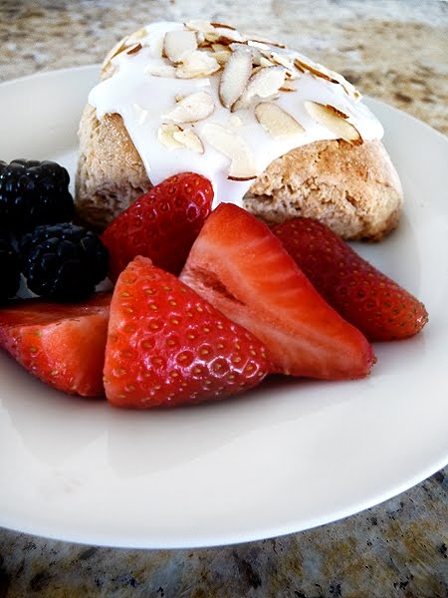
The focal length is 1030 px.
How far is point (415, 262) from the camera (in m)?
0.268
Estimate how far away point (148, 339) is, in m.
0.218
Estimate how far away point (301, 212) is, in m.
0.277
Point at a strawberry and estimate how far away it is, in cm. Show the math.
Location: (272, 297)
Edges: (202, 229), (359, 377)
Apparent span = √((359 - 202)² + (377 - 229)²) = 216 px
Real span ≈ 4.8 cm
Depth = focal length × real span / apparent span = 1030 × 4.8 / 216 = 22.9 cm
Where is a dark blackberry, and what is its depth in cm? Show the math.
Location: (63, 261)
Edges: (21, 254), (107, 267)
Apparent span = √((107 - 21)² + (267 - 254)²) = 87 px
Real span ≈ 2.0 cm
Depth = focal length × real span / apparent span = 1030 × 2.0 / 87 = 23.7 cm
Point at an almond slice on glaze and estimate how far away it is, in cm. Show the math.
Location: (235, 76)
Edges: (224, 107), (245, 47)
Apparent span = √((245 - 224)² + (107 - 47)²) = 64 px
Real span ≈ 1.7 cm
Depth = focal length × real span / apparent span = 1030 × 1.7 / 64 = 27.4 cm
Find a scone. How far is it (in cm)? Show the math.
Location: (234, 132)
Edges: (88, 102), (395, 170)
Apparent span = √((395 - 88)² + (170 - 102)²) = 314 px
Real span ≈ 8.3 cm
Depth = focal length × real span / apparent span = 1030 × 8.3 / 314 = 27.2 cm
